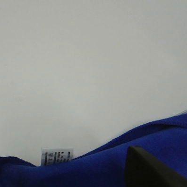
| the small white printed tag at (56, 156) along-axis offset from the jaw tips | 82 millimeters |
